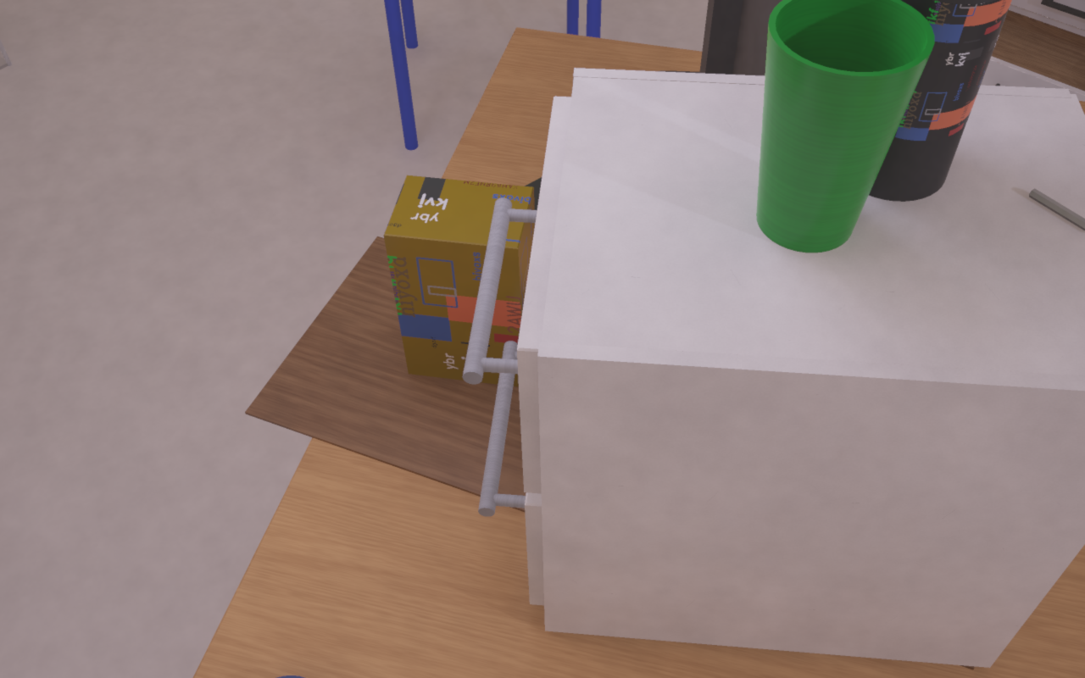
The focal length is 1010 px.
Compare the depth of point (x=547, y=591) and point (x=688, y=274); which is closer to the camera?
Checking point (x=547, y=591) against point (x=688, y=274), the one with less depth is point (x=688, y=274).
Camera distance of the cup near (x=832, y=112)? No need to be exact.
In this image, the depth of the cup near (x=832, y=112) is roughly 0.44 m.
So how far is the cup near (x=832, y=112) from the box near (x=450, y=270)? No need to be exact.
Between the cup near (x=832, y=112) and the box near (x=450, y=270), the distance is 0.35 m.
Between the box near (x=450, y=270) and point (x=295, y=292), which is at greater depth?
Of the box near (x=450, y=270) and point (x=295, y=292), the one sitting further away is point (x=295, y=292).
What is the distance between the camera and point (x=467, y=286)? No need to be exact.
Along the camera's viewing axis, point (x=467, y=286) is 0.74 m out.
